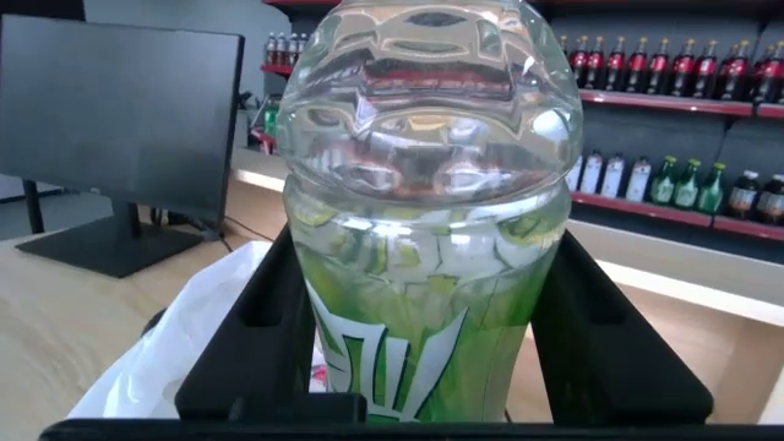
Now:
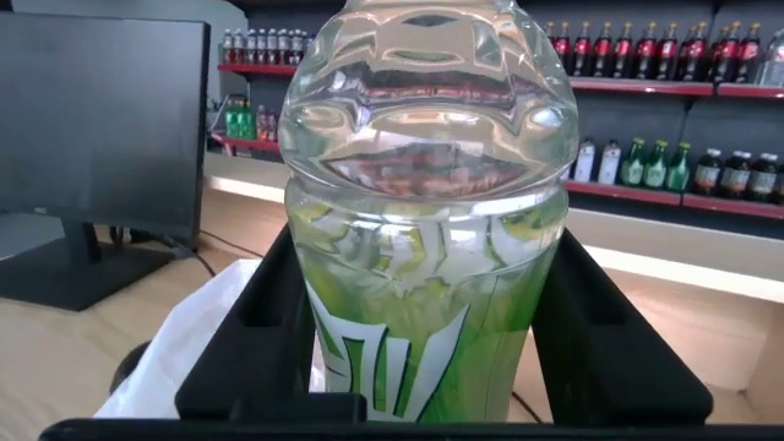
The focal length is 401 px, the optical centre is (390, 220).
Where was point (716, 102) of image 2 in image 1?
[756, 123]
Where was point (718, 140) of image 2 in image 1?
[756, 162]
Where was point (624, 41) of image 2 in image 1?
[660, 57]
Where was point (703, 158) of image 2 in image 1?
[739, 180]
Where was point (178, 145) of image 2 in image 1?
[211, 140]
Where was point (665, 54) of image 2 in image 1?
[703, 72]
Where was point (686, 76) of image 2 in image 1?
[724, 95]
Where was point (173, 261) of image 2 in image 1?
[202, 243]
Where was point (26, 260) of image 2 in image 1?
[81, 233]
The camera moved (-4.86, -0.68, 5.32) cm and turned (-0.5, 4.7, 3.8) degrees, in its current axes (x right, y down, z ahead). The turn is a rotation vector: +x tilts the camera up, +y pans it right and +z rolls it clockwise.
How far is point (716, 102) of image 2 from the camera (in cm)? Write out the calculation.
Same point in image 1: (756, 123)
Lens distortion: small
Without the rotation = (756, 123) rotated by (0.5, -4.7, -3.8) degrees = (694, 104)
Shift in x = 694 - 716 = -22 px
Pixels from centre = 694 - 390 = 304 px
Depth = (focal length * move right - pixels from centre * move ahead) / shift = (401 * (-4.86) - 304 * 5.32) / (-22) = (-1948.86 - 1617.28) / (-22) = -3566.14 / (-22) = 162.1 cm
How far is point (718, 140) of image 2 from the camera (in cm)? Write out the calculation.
Same point in image 1: (756, 162)
Lens distortion: small
Without the rotation = (756, 162) rotated by (0.5, -4.7, -3.8) degrees = (696, 141)
Shift in x = 696 - 718 = -22 px
Pixels from centre = 696 - 390 = 306 px
Depth = (focal length * move right - pixels from centre * move ahead) / shift = (401 * (-4.86) - 306 * 5.32) / (-22) = (-1948.86 - 1627.92) / (-22) = -3576.78 / (-22) = 162.6 cm
